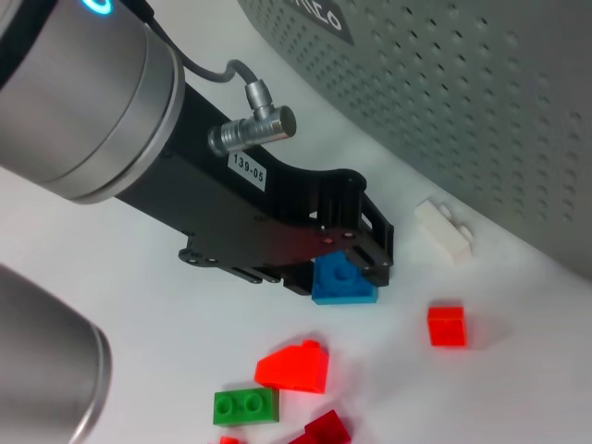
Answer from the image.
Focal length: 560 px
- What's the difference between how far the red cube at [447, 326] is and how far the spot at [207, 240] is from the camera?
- Roughly 3.5 cm farther from the camera.
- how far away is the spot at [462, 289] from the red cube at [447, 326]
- Approximately 2.5 cm.
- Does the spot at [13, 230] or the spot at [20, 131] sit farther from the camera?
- It's the spot at [13, 230].
